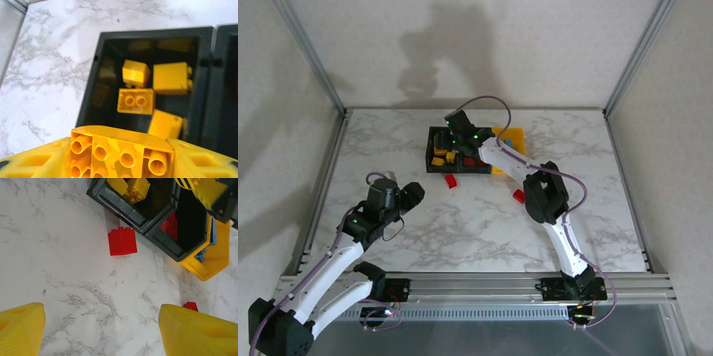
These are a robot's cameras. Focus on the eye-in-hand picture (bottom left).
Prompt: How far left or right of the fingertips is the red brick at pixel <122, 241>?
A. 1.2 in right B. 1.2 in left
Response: A. 1.2 in right

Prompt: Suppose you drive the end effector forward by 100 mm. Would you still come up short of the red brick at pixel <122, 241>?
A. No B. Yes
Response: B. Yes

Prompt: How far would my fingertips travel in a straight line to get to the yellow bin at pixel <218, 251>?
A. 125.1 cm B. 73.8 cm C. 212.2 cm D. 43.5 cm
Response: D. 43.5 cm

